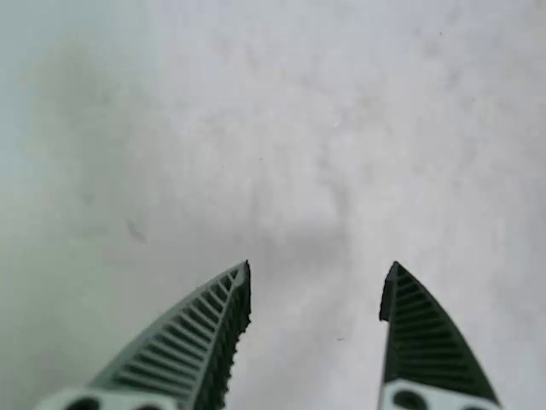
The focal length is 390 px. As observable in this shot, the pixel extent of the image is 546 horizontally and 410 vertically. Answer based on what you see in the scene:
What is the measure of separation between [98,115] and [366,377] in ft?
0.450

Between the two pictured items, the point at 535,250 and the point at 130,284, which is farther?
the point at 130,284

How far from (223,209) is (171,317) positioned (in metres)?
0.051

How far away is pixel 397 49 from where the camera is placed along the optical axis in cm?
12.8

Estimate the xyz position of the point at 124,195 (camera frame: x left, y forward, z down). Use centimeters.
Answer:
(5.3, 14.8, -0.2)

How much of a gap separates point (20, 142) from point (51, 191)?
0.023 meters

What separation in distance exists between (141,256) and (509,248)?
0.426 ft

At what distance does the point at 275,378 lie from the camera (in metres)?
0.143

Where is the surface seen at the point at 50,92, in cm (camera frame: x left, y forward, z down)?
(8.2, 15.0, -4.1)

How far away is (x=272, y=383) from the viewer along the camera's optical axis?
0.471 feet

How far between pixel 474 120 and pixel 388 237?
0.047 metres

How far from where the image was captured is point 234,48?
0.444 ft

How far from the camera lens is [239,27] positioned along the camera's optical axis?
0.441 feet

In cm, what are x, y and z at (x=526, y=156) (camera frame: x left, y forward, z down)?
(-8.5, 12.5, -1.4)

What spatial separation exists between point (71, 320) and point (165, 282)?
0.044 metres

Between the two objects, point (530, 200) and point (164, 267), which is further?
point (164, 267)

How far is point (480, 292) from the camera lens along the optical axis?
0.131 meters

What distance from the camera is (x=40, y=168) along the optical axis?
6.05 inches

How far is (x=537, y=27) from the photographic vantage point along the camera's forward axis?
0.122 metres

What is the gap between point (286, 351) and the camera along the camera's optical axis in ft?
0.465
